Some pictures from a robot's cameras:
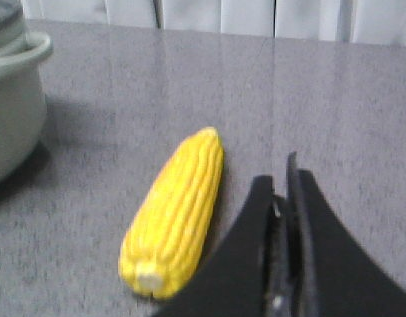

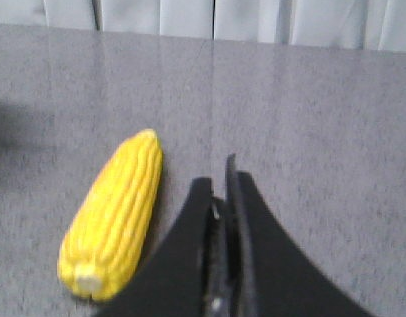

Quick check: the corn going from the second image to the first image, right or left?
right
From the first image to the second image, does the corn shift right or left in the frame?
left
